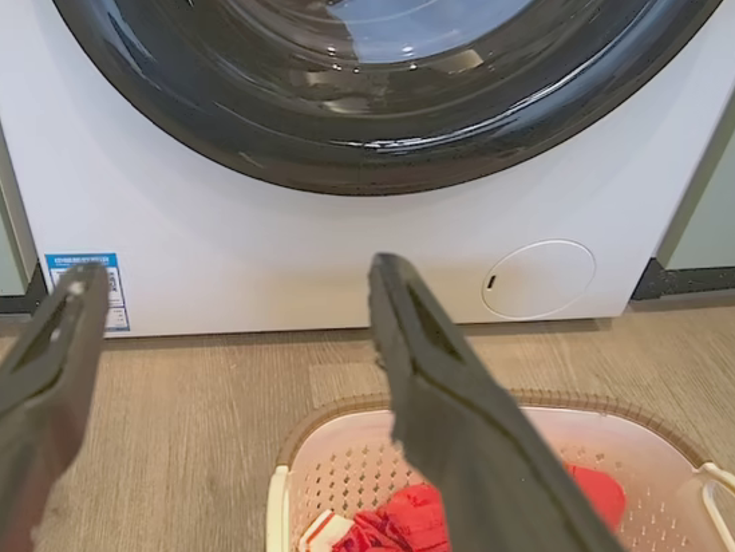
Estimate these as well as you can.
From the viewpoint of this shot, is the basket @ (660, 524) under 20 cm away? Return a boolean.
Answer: False
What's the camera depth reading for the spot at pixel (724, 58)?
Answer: ~56.0 cm
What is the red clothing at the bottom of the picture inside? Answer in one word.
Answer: Basket
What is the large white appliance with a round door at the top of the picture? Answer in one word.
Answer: Washer
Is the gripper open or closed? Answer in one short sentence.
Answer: The gripper is open.
